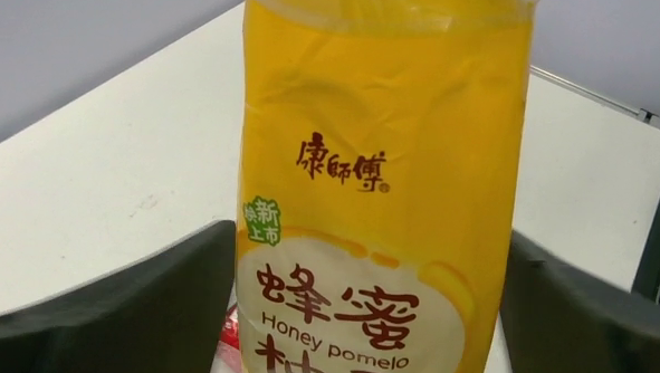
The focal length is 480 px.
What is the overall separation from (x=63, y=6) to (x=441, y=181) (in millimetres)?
651

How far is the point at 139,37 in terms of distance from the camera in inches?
27.97

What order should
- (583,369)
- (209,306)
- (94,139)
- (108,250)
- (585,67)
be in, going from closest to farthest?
(583,369)
(209,306)
(108,250)
(94,139)
(585,67)

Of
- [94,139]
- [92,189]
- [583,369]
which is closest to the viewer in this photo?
[583,369]

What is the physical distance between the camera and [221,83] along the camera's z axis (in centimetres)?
69.2

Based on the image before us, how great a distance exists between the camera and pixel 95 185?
575 mm

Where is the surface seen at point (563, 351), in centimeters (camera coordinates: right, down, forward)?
(4.6, 3.3, 9.2)

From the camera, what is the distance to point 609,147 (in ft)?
2.055

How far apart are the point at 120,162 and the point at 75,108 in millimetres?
119

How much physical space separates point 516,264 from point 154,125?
588 millimetres

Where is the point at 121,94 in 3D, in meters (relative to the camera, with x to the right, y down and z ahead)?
(-0.277, -0.124, 0.673)

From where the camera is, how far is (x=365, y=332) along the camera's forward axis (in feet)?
0.332

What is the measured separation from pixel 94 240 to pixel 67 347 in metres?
0.499

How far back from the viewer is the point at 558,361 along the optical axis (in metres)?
0.094

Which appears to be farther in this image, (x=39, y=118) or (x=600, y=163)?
(x=39, y=118)

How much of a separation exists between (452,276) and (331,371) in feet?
0.116

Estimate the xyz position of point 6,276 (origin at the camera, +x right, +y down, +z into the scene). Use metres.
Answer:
(-0.314, 0.088, 0.504)

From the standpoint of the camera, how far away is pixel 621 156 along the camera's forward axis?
61.7 cm

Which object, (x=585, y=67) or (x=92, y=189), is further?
(x=585, y=67)

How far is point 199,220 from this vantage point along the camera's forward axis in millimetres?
548

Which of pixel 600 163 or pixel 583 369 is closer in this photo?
pixel 583 369

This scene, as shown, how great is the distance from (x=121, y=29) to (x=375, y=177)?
69.2cm

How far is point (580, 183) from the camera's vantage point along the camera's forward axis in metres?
0.587
